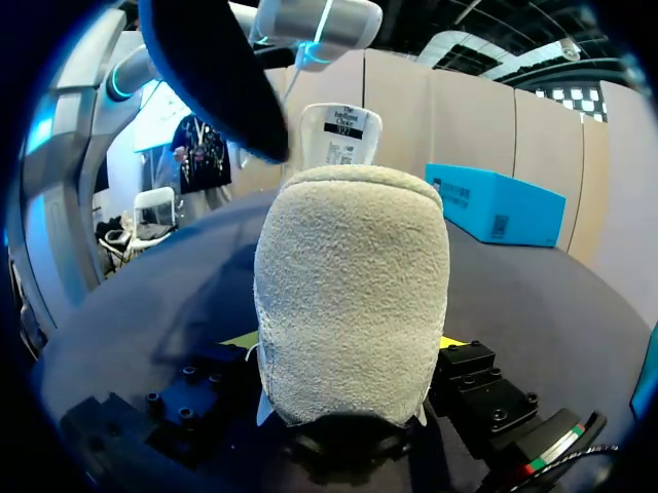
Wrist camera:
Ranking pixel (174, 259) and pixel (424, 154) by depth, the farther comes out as pixel (424, 154).
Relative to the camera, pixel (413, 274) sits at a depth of 6.3 cm.
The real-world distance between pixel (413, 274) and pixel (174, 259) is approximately 33.8 cm.
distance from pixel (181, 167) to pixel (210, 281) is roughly 146.5 cm
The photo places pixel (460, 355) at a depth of 6.9 cm.
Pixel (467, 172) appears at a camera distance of 40.1 cm.
